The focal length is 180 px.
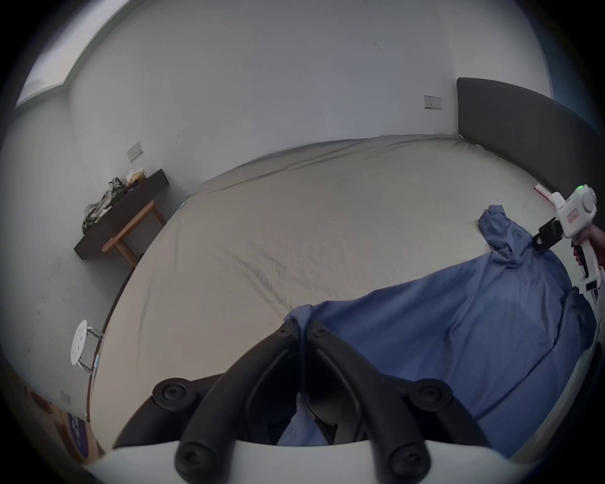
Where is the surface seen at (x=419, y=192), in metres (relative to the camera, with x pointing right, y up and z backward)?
(0.338, 0.146, -0.435)

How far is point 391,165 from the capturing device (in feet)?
1.96

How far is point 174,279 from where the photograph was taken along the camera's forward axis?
0.40 m

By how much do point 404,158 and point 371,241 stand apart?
0.55 metres

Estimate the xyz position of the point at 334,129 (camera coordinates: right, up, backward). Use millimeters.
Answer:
(196, 703, -957)

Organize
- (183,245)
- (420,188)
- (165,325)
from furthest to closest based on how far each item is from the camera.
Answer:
1. (183,245)
2. (420,188)
3. (165,325)

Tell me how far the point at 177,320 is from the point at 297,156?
90.4 centimetres

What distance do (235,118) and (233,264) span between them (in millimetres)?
962

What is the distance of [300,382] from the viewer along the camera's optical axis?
0.08m

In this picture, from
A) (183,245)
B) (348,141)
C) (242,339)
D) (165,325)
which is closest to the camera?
(242,339)

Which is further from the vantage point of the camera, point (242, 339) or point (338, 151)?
point (338, 151)

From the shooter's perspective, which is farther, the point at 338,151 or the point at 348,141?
the point at 348,141

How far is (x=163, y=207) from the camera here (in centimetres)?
118.4

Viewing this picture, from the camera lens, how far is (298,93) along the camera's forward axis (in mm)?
799

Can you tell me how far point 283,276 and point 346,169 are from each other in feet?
1.67

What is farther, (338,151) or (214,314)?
(338,151)

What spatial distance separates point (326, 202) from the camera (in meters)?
0.49

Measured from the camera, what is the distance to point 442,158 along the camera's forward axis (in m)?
0.59

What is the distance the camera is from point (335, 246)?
361mm

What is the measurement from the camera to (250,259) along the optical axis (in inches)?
15.29

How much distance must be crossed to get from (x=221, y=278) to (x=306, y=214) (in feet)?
0.87

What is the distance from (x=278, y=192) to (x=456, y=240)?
555 millimetres

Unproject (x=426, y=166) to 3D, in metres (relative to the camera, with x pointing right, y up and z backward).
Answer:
(0.481, 0.295, -0.548)
